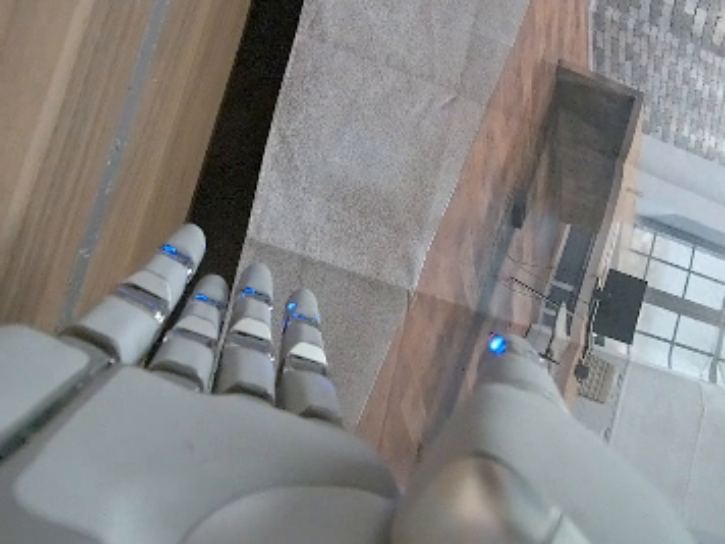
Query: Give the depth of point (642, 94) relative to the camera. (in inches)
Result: 23.4 inches
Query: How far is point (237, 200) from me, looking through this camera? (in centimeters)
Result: 50.0 centimeters
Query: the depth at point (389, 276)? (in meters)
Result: 0.508 meters
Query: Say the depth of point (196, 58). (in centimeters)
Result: 37.2 centimeters
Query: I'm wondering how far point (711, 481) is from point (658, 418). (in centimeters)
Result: 10.6 centimeters
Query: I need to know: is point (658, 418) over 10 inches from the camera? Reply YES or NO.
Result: YES
